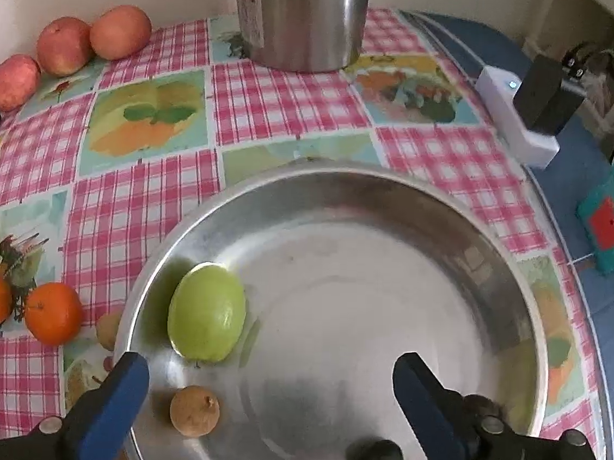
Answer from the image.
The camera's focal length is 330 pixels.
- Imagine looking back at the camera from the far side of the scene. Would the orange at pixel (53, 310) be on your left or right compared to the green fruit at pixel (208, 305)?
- Right.
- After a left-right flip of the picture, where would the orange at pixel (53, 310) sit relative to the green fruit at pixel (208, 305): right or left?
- Right.
